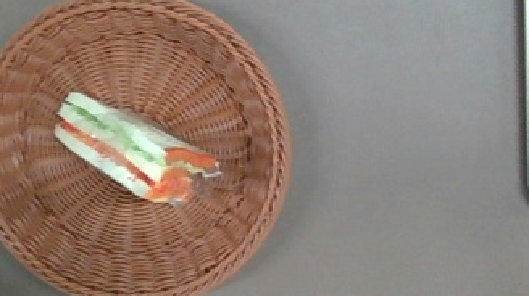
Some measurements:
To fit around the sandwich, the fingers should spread 5.8cm.
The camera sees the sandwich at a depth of 51.5cm.
